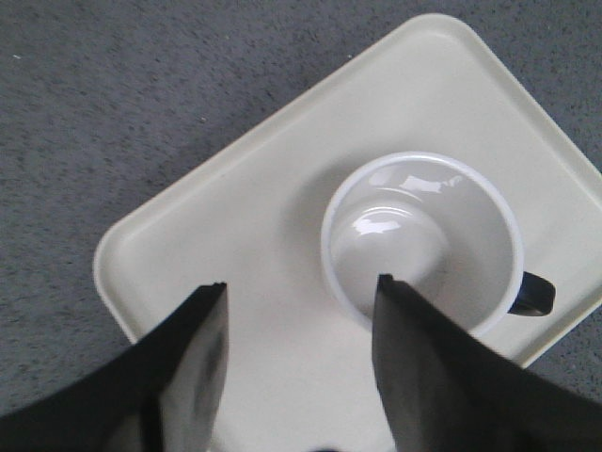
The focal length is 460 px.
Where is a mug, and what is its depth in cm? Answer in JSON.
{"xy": [417, 217], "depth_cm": 31.0}
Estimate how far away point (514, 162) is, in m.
0.32
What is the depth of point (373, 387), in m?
0.29
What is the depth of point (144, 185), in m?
0.31
